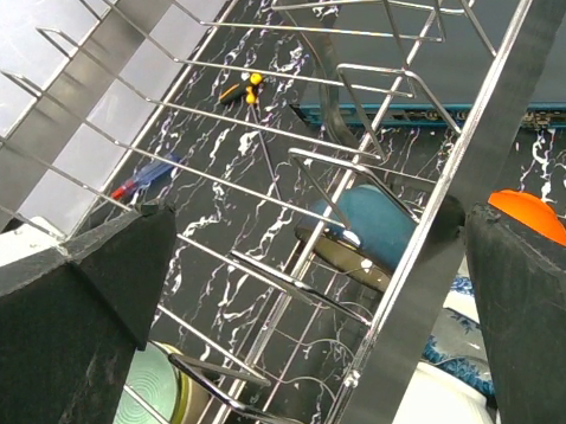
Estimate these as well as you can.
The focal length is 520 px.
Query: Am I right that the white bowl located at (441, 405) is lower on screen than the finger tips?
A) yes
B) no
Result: A)
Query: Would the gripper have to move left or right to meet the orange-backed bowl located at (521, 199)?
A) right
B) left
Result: A)
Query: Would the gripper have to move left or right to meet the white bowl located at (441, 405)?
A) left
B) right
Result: B)
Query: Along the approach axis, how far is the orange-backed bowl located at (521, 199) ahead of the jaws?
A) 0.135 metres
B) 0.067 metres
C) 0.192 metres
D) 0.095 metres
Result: A)
